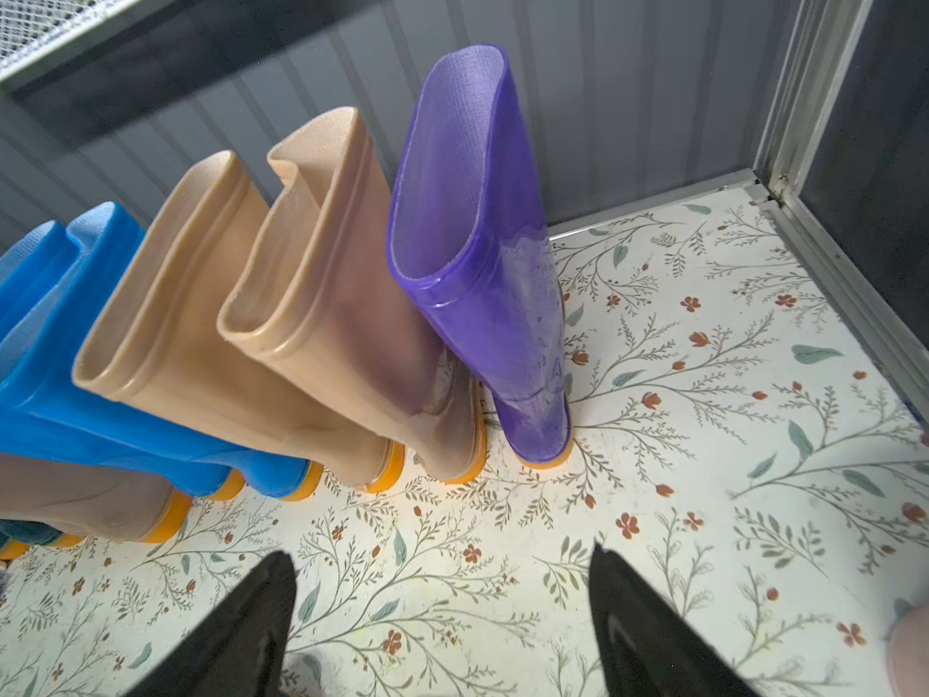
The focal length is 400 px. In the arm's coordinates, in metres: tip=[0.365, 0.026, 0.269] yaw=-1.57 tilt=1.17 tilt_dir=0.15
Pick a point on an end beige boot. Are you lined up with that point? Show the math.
End beige boot: at (320, 316)
Going straight down, the gripper lands at: (563, 654)
Error right in the picture ≈ -0.058 m
Error up in the picture ≈ 0.095 m
Picture right, in the arm's axes = (cos(yaw), sin(yaw)) = (cos(-1.57), sin(-1.57)) = (0.001, -1.000)
Picture up, in the arm's axes = (-sin(yaw), cos(yaw)) = (1.000, 0.001)
Move = error right * picture right + error up * picture up = -0.058 * (0.001, -1.000) + 0.095 * (1.000, 0.001) = (0.095, 0.058) m
Goal = tip + move = (0.365, 0.026) + (0.095, 0.058) = (0.460, 0.084) m
Distance to move = sqrt(0.095^2 + 0.058^2) = 0.111 m
Lined up (within 0.02 m)? 0.111 >= 0.02, so no
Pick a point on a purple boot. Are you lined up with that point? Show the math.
Purple boot: at (470, 249)
Going straight down, the gripper lands at: (563, 654)
Error right in the picture ≈ 0.012 m (measured in the arm's xy plane; from this camera angle, the point appears left of the landing spot)
Error up in the picture ≈ 0.093 m
Picture right, in the arm's axes = (cos(yaw), sin(yaw)) = (cos(-1.57), sin(-1.57)) = (0.001, -1.000)
Picture up, in the arm's axes = (-sin(yaw), cos(yaw)) = (1.000, 0.001)
Move = error right * picture right + error up * picture up = 0.012 * (0.001, -1.000) + 0.093 * (1.000, 0.001) = (0.093, -0.012) m
Goal = tip + move = (0.365, 0.026) + (0.093, -0.012) = (0.458, 0.014) m
Distance to move = sqrt(0.093^2 + (-0.012)^2) = 0.094 m
Lined up (within 0.02 m)? 0.094 >= 0.02, so no
